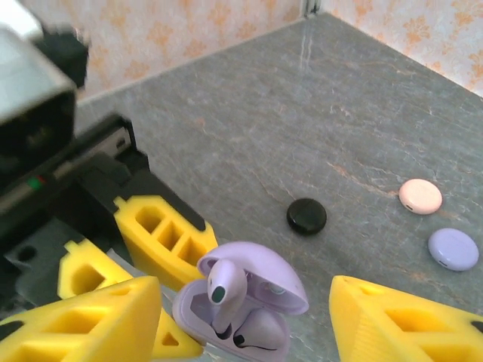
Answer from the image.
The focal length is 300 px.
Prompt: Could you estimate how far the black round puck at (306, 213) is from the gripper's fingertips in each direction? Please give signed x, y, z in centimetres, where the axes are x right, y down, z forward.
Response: (7.5, 0.7, 27.1)

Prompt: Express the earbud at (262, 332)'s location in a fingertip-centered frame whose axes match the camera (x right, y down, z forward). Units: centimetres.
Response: (0.6, 2.1, 1.4)

